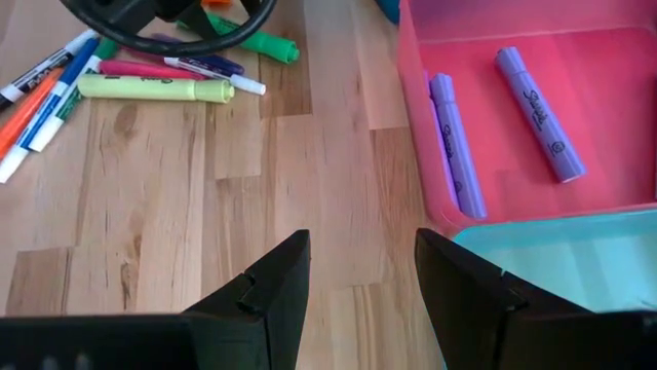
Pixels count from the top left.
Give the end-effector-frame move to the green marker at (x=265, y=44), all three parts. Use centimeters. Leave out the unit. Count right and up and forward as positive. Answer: -7, +7, +21
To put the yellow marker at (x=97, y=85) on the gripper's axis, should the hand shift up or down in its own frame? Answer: up
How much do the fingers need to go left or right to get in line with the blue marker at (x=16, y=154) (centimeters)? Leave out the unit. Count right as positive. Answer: -26
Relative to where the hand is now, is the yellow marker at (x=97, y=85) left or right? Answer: left
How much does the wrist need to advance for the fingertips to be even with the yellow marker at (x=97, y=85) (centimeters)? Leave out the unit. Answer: 18
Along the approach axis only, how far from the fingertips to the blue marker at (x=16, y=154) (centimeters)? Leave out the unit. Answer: 15
